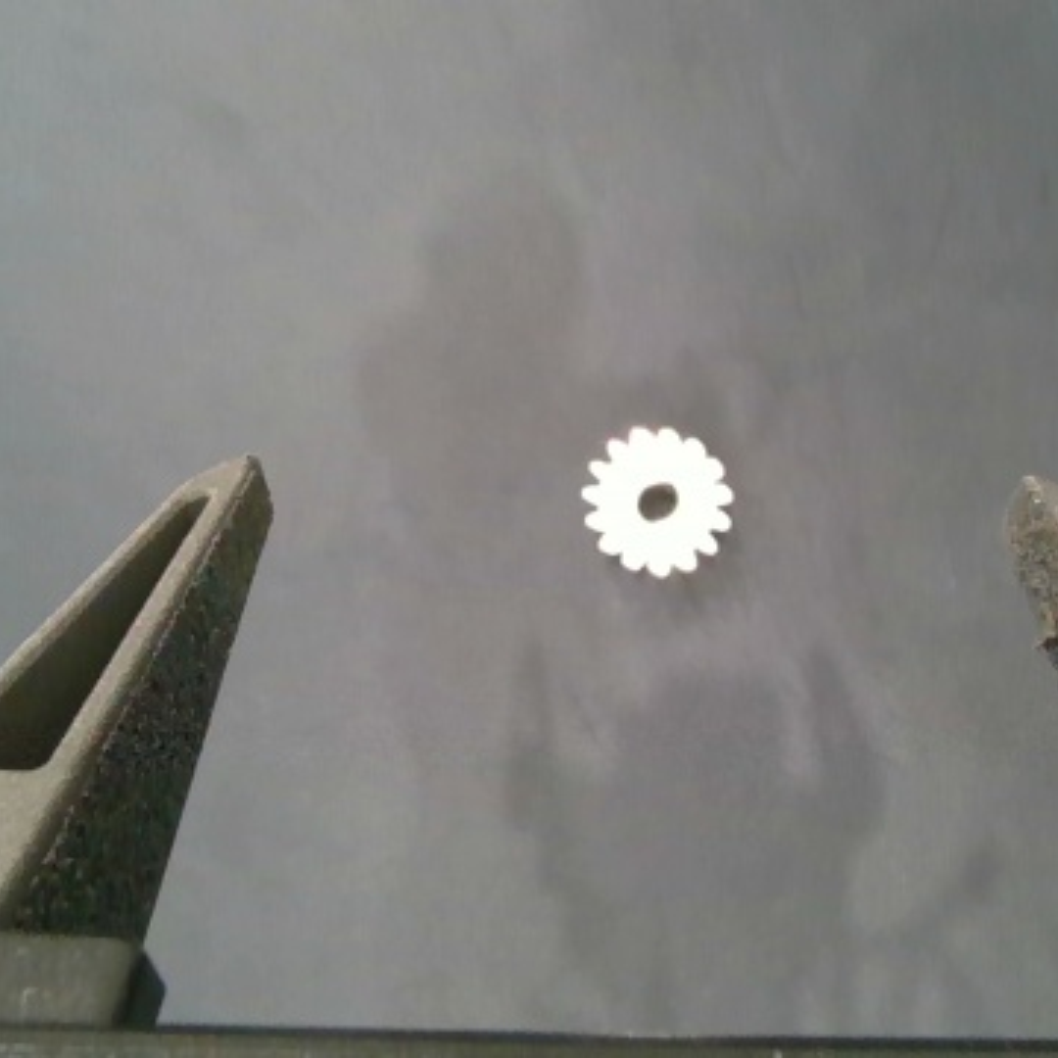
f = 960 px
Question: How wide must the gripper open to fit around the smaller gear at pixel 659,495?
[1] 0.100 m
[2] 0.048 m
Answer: 2

